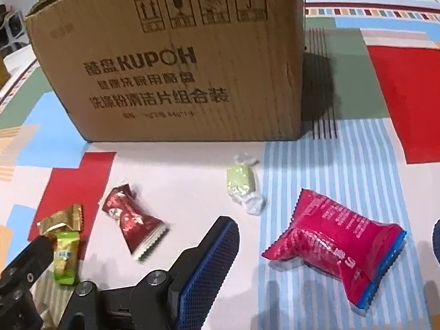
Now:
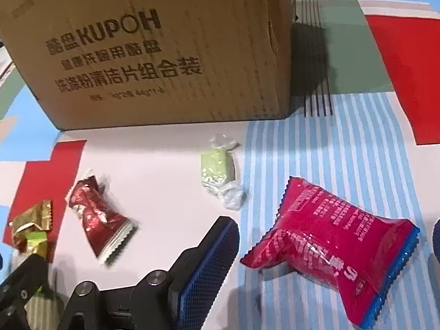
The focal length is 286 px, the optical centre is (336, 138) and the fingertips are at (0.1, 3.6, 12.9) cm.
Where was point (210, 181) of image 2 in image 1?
[235, 192]
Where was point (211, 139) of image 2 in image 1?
[235, 156]
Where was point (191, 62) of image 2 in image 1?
[220, 92]
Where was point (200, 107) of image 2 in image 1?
[224, 128]
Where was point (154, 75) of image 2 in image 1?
[187, 100]
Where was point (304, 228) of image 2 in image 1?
[315, 228]
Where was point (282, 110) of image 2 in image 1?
[295, 133]
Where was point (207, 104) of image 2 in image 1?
[231, 127]
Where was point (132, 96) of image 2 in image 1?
[164, 116]
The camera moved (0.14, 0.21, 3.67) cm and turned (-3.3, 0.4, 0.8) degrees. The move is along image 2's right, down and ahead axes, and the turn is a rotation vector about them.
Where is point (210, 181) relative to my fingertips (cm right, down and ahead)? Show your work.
Same point in image 1: (235, 192)
Lens distortion: too large to triangulate
Estimated depth ~ 15.1 cm
Right of the camera ~ -7.2 cm
Down from the camera ~ 2.4 cm
Offset = (right, down, depth) - fingertips = (-7.2, 2.4, 15.1) - (0.1, 3.6, 12.9) = (-7.3, -1.2, 2.2) cm
Is that point where the fingertips would close? no
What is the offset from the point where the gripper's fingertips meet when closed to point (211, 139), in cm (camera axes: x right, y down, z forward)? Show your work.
Same point in image 1: (235, 156)
Lens distortion: too large to triangulate
Estimated depth ~ 16.9 cm
Right of the camera ~ -7.9 cm
Down from the camera ~ 0.0 cm
Offset = (right, down, depth) - fingertips = (-7.9, 0.0, 16.9) - (0.1, 3.6, 12.9) = (-8.0, -3.6, 4.0) cm
Is that point where the fingertips would close? no
